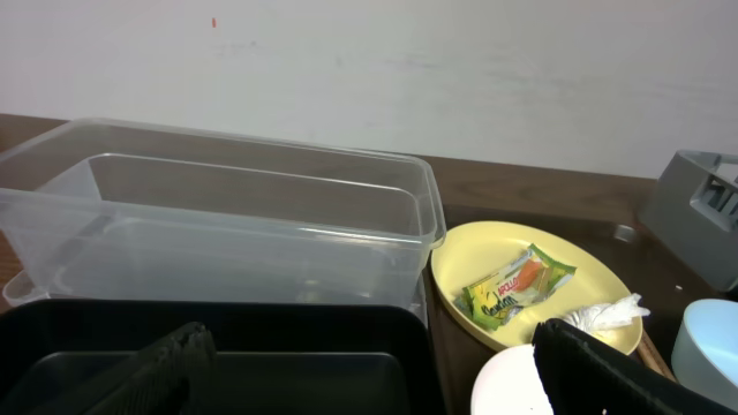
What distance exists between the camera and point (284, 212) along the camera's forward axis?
1.306 feet

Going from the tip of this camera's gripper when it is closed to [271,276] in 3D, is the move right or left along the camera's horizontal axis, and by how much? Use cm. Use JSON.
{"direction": "left", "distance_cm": 6.9}

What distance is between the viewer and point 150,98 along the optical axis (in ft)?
1.87

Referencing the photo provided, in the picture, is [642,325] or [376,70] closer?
[642,325]

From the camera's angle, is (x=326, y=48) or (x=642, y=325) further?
(x=326, y=48)

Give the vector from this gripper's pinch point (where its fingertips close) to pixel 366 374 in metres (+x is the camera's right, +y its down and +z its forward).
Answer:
(-0.003, 0.084, 0.171)

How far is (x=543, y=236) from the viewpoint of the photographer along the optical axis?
407 millimetres

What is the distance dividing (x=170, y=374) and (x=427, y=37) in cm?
55.0

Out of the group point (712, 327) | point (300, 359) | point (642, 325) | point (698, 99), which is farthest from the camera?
point (698, 99)

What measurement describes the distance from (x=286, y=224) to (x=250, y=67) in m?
0.40

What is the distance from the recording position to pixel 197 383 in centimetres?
8.9

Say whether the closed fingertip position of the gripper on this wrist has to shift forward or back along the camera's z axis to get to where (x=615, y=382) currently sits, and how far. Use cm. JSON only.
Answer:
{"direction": "back", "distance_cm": 2.8}

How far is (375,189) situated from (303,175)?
0.07 metres

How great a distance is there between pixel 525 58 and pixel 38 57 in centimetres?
70.8

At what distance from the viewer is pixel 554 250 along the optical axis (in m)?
0.40

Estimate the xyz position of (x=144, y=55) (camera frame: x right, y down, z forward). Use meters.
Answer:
(-0.329, -0.221, 0.537)

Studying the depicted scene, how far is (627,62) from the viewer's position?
0.56 metres

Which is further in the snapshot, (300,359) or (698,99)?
(698,99)

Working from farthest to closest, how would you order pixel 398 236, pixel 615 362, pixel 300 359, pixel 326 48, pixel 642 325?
pixel 326 48, pixel 642 325, pixel 300 359, pixel 398 236, pixel 615 362

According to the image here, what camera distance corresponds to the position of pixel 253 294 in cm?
27.6

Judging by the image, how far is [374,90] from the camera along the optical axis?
22.56 inches

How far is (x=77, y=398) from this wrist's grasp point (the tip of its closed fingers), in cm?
5.9

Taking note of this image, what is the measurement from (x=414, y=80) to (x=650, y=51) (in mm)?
354

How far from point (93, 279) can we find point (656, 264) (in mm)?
554

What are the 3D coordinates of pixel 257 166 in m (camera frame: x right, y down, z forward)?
(-0.111, -0.041, 0.365)

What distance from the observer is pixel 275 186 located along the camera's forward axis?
1.238ft

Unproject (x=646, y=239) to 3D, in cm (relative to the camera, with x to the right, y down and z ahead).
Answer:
(33.7, 3.8, 45.5)
